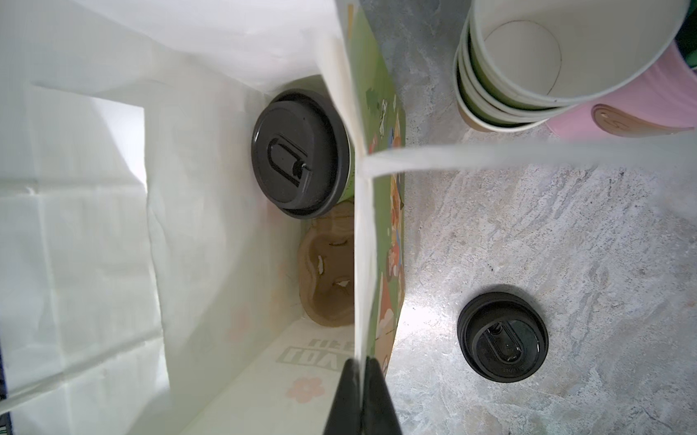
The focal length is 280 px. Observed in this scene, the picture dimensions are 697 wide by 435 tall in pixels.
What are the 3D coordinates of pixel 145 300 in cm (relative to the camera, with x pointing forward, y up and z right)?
(14.4, -3.9, -10.1)

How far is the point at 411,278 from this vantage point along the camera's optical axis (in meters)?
0.33

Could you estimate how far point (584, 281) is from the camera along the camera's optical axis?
282 millimetres

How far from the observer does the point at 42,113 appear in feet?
0.34

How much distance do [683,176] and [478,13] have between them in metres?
0.29

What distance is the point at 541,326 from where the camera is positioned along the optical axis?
0.28 meters

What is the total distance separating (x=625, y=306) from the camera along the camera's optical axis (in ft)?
0.90

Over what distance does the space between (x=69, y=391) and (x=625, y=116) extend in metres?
0.33

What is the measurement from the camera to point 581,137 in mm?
242

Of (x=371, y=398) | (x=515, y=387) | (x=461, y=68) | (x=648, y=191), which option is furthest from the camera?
(x=515, y=387)

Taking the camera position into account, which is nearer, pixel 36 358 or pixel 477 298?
pixel 36 358

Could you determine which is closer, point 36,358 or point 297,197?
point 36,358

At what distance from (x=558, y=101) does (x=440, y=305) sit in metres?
0.25

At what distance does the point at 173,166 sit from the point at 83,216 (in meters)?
0.04

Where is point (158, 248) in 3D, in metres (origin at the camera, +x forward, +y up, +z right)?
(0.149, -0.015, -0.098)

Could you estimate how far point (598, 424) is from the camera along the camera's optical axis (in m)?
0.29

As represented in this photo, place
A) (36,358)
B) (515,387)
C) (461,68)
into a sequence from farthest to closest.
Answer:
(515,387) → (461,68) → (36,358)

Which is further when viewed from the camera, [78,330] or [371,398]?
[78,330]

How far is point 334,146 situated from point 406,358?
0.899ft

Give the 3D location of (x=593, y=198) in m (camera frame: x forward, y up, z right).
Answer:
(0.271, 0.018, 0.250)

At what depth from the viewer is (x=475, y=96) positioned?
0.18 m

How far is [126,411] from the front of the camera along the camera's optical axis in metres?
0.14

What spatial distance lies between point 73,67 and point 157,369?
0.13 metres
